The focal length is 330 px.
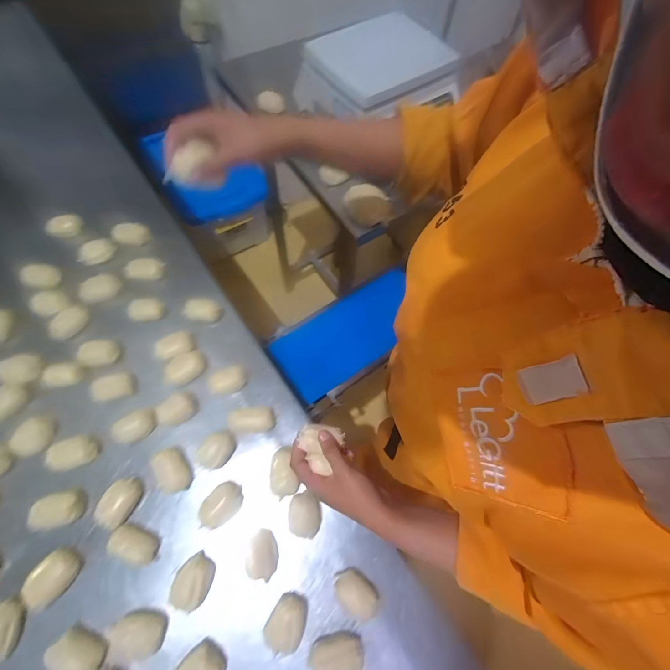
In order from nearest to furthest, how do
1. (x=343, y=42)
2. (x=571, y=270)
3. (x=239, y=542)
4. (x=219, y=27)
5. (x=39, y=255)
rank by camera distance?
(x=571, y=270)
(x=239, y=542)
(x=343, y=42)
(x=39, y=255)
(x=219, y=27)

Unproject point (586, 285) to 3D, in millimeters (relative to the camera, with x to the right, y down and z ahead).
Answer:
(128, -25, 169)

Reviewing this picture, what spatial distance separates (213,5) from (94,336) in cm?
121.1

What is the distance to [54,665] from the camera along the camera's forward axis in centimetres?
39.6

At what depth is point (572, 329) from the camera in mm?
168

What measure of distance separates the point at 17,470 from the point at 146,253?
422 mm

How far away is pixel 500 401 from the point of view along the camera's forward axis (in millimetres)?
209

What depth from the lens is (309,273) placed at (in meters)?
1.74

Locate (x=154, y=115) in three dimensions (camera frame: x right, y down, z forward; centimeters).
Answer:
(-84.3, -102.1, 155.1)

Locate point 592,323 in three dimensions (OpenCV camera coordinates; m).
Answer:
(0.124, -0.006, 0.160)

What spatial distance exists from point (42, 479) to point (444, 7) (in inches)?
83.06

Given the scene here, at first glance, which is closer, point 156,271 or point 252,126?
point 252,126

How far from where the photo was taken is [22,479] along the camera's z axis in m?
0.49

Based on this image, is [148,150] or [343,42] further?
[148,150]

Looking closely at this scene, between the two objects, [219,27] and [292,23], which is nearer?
[219,27]

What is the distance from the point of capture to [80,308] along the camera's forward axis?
60.8 centimetres

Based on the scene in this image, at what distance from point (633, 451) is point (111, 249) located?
790 millimetres

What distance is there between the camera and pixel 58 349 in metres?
0.63

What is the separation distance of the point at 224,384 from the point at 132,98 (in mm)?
1580

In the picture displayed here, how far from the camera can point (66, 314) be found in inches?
23.68

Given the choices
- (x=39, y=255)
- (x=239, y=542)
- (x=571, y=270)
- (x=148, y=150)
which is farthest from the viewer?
(x=148, y=150)

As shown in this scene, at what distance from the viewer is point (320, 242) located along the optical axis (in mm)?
1933

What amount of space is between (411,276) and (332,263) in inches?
54.36
